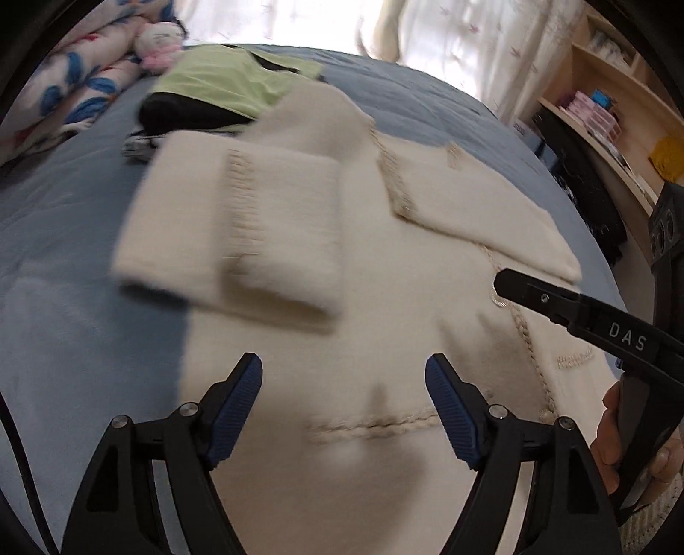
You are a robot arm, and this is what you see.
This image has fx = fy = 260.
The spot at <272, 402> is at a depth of 138 mm.
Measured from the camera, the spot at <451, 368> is 97 mm away.
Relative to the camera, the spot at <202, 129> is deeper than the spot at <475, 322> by 42 mm.
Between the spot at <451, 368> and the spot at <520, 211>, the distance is 418 mm.
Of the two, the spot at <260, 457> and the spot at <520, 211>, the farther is the spot at <520, 211>.
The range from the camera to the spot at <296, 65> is 349 mm.
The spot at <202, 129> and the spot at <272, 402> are 319 mm apart.
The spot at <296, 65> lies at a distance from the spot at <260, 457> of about 556 mm.
